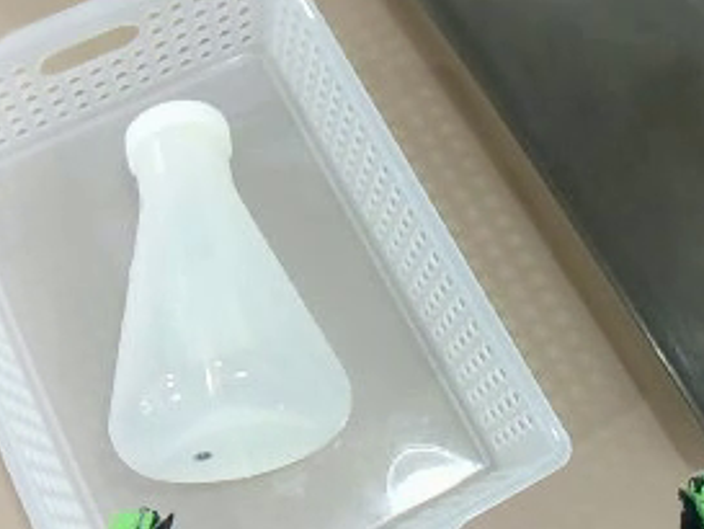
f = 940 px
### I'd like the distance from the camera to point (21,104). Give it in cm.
44.9 cm.

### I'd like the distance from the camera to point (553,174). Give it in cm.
50.1 cm.

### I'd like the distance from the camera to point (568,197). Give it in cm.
49.7 cm.

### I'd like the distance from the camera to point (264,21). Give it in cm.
48.8 cm.

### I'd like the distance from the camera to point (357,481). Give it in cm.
44.4 cm.

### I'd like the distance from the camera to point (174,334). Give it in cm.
37.0 cm.

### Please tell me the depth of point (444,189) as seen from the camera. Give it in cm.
49.6 cm.

